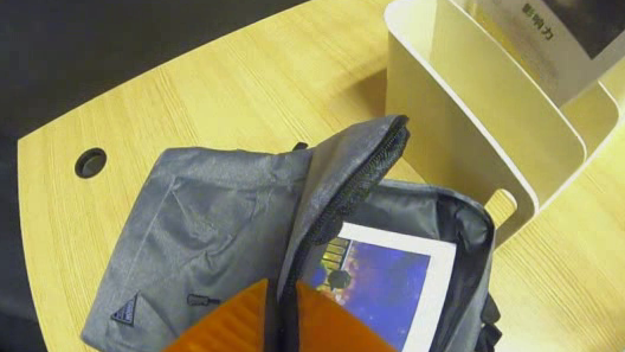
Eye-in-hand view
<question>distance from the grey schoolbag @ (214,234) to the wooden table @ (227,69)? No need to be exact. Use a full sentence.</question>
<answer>Between the grey schoolbag @ (214,234) and the wooden table @ (227,69), the distance is 32 centimetres.</answer>
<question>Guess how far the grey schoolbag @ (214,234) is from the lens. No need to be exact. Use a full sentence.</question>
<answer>The camera is separated from the grey schoolbag @ (214,234) by 37 centimetres.</answer>
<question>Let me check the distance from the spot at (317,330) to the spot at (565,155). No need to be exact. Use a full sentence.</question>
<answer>The segment joining the spot at (317,330) and the spot at (565,155) has a length of 33 centimetres.</answer>
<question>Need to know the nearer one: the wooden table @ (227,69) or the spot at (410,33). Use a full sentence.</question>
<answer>Of the wooden table @ (227,69) and the spot at (410,33), the lower depth value goes to the spot at (410,33).</answer>
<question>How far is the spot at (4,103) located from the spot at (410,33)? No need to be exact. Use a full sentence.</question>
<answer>The 3D distance between the spot at (4,103) and the spot at (410,33) comes to 58 centimetres.</answer>
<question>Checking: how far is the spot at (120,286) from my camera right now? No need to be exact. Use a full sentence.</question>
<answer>The z-distance from the camera to the spot at (120,286) is 34 centimetres.</answer>
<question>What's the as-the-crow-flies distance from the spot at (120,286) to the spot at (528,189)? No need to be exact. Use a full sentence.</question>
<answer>The distance of the spot at (120,286) from the spot at (528,189) is about 39 centimetres.</answer>
